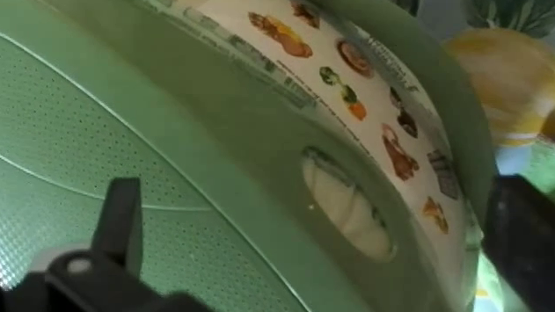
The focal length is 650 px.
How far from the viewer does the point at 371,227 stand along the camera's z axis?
0.695 ft

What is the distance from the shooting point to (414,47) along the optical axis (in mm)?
284

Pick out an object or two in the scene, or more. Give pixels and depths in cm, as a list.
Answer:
- green carry handle [376, 10]: 28.2 cm

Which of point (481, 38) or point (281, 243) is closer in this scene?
point (281, 243)

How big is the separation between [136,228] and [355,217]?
90 mm

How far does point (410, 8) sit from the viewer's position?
35.2 centimetres

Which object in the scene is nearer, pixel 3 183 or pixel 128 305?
pixel 128 305

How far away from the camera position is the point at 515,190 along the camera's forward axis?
0.155 metres

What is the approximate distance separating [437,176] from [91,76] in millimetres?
155

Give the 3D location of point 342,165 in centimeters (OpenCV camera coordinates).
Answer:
(2.0, 0.3, 21.3)

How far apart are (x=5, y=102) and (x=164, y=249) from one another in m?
0.075

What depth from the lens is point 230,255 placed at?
0.659ft

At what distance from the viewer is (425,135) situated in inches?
11.43

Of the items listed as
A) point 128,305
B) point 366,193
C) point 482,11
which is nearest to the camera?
point 128,305

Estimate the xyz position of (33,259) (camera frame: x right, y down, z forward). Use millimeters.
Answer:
(-87, 37, 224)

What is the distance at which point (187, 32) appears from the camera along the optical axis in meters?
0.207

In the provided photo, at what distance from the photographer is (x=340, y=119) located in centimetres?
24.8

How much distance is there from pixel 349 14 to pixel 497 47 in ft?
0.329
